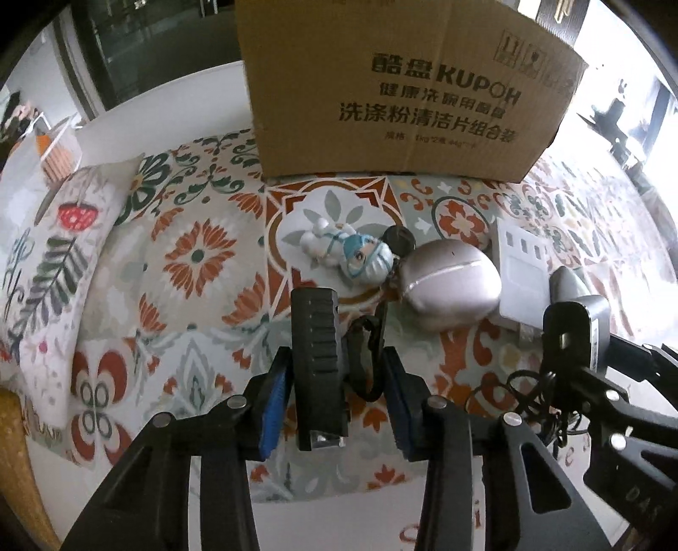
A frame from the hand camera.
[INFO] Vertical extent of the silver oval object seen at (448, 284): 1.1 in.
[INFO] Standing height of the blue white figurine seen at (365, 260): 1.0 in.
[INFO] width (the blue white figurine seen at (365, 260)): 0.8 in.
